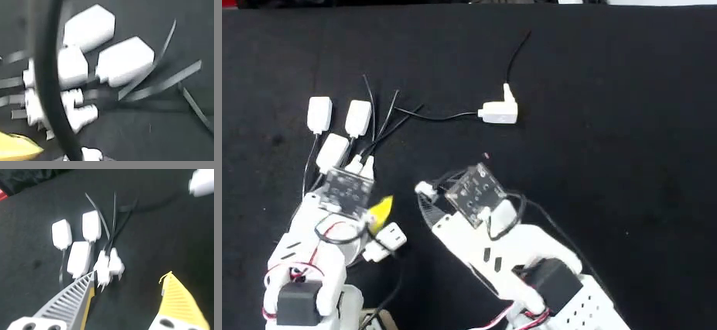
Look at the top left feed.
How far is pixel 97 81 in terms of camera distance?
1.027 ft

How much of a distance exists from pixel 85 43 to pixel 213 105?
0.424ft

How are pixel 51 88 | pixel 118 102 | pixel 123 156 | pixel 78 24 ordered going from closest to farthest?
pixel 51 88 < pixel 123 156 < pixel 118 102 < pixel 78 24

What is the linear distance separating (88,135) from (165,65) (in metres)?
0.106

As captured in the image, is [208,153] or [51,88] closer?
[51,88]

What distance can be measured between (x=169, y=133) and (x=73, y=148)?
193 mm

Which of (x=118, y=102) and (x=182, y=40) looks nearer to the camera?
(x=118, y=102)

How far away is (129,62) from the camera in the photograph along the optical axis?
0.316 metres

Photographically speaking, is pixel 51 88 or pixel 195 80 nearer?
pixel 51 88

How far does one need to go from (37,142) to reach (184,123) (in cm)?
12.2

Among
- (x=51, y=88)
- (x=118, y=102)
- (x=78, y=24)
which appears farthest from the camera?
(x=78, y=24)

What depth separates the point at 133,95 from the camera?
12.07 inches

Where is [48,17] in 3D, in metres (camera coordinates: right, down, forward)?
(-0.011, -0.012, 0.067)

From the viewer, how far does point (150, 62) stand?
1.062 ft

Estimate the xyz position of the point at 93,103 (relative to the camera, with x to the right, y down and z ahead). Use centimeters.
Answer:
(-1.1, 2.0, 29.7)

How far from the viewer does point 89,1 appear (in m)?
0.385

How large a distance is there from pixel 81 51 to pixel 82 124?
0.079m

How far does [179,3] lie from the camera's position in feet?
1.294

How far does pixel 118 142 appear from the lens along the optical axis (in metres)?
0.275

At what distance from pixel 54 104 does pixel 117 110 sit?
0.211 m

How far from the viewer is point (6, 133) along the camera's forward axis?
27.2 centimetres

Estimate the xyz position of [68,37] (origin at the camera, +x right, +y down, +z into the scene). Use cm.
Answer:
(-3.6, -3.9, 32.9)

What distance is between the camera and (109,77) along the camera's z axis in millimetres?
308
